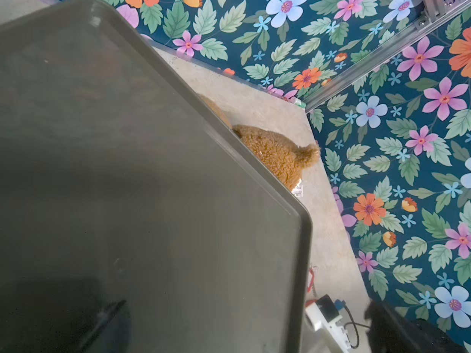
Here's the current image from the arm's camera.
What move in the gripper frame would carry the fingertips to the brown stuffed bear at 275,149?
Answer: right 1.4 in, then down 2.2 in, then forward 11.3 in
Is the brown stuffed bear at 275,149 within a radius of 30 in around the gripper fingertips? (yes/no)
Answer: yes
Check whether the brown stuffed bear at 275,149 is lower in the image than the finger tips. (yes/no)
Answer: no
